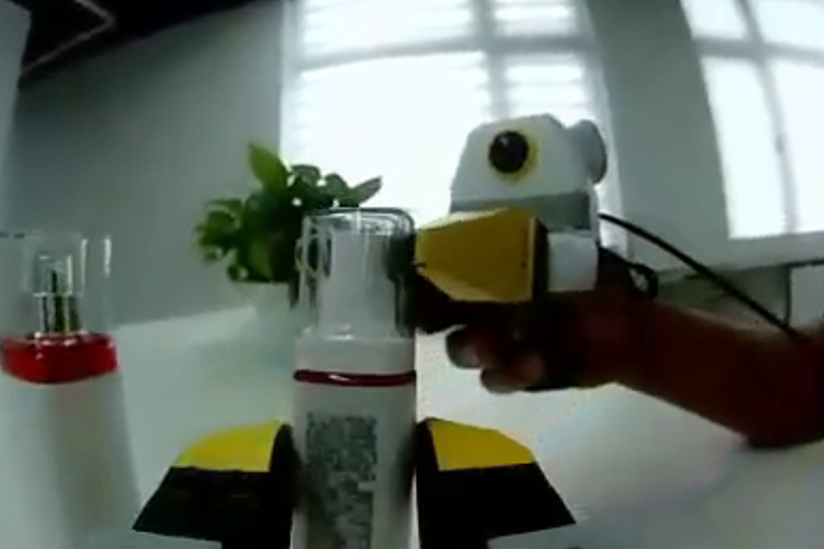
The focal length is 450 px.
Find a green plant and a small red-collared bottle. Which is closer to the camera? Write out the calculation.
Green plant: at (282, 225), depth ≈ 74.6 cm
Small red-collared bottle: at (60, 338), depth ≈ 12.0 cm
Comparison: 12.0 < 74.6
Answer: small red-collared bottle
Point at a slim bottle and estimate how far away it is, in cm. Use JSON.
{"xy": [353, 498], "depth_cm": 8.9}
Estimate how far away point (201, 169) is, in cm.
252.8
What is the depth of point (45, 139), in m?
2.962
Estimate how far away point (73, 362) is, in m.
0.119
